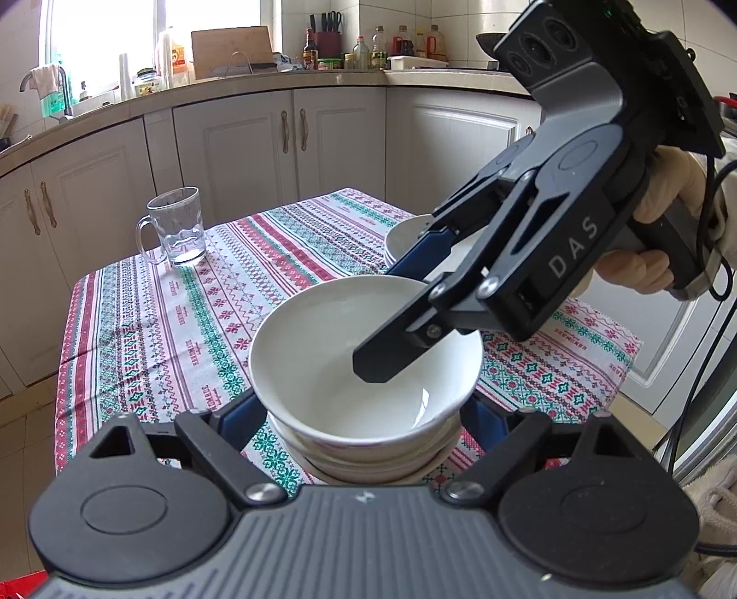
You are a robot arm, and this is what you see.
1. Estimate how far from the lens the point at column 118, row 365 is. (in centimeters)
28 centimeters or so.
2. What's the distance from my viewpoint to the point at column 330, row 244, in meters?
Approximately 0.47 meters.
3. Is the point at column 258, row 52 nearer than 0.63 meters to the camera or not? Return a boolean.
False
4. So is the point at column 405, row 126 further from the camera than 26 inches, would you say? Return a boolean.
True
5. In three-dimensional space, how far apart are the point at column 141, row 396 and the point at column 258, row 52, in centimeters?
Close to 145 centimeters.
